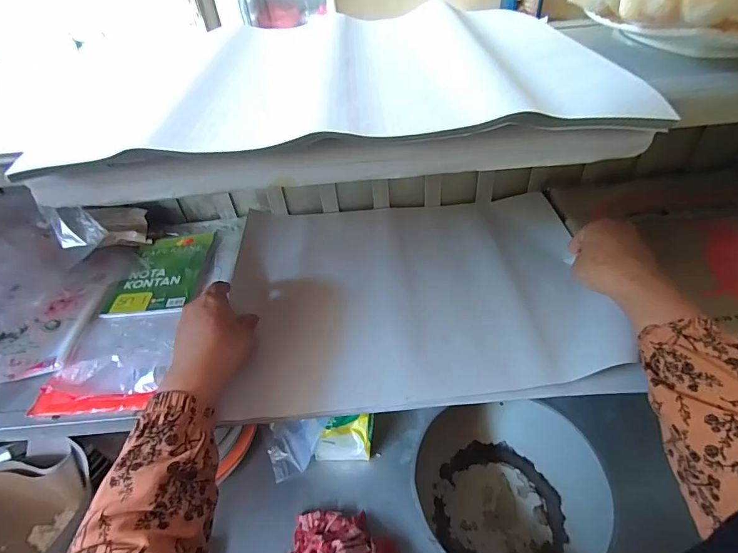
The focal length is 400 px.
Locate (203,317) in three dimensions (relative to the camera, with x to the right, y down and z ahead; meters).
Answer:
(-0.158, 0.040, 0.390)

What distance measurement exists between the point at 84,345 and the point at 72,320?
61 millimetres

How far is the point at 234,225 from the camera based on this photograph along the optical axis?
620 mm

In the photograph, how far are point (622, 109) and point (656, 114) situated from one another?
2.4 cm

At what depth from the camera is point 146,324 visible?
0.471 m

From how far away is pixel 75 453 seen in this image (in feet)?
2.057

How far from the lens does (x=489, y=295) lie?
0.468 metres

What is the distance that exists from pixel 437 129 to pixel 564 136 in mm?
89

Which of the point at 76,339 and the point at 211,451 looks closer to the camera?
the point at 211,451

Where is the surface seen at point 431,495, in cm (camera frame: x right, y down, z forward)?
(13.6, 47.3, 85.8)

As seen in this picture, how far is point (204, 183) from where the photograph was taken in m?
0.292

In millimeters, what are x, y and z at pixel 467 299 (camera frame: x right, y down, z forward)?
(116, 27, 465)

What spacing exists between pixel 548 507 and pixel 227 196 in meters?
0.866

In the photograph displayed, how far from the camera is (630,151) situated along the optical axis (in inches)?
11.61

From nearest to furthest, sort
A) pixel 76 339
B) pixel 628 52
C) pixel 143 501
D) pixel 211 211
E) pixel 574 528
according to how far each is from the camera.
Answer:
pixel 143 501 < pixel 628 52 < pixel 76 339 < pixel 211 211 < pixel 574 528

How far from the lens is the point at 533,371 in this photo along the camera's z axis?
1.259 ft

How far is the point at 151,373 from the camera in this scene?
415mm

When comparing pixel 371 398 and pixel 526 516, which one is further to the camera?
pixel 526 516

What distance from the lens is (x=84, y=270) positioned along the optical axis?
556 millimetres

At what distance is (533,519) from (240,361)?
0.742 meters

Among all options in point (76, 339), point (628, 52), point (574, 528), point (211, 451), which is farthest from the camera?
point (574, 528)

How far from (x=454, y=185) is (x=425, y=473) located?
0.639 metres

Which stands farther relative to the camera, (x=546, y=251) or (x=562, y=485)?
(x=562, y=485)
